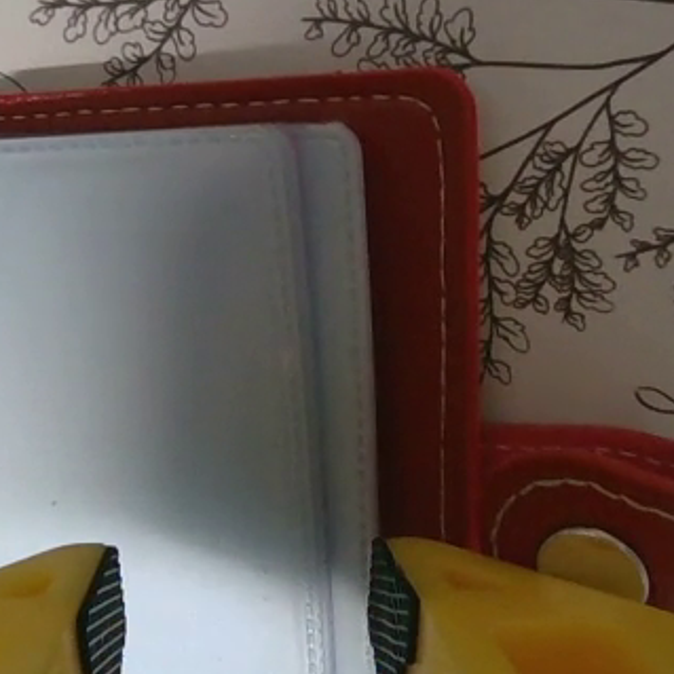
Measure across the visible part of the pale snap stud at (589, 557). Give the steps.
Physical size ~ 1.1 cm
Edge pixels: (543, 543), (648, 575)
Size in pixels = sqrt((648 - 543)**2 + (575 - 543)**2) = 110 px
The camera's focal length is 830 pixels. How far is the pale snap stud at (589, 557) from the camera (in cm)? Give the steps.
Distance = focal length * physical size / size in pixels = 830 * 1.1 / 110 = 8.3 cm
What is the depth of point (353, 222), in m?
0.089
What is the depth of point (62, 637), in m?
0.070
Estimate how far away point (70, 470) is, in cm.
10.7
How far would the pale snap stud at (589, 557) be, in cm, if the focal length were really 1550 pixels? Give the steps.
Distance = focal length * physical size / size in pixels = 1550 * 1.1 / 110 = 15.5 cm
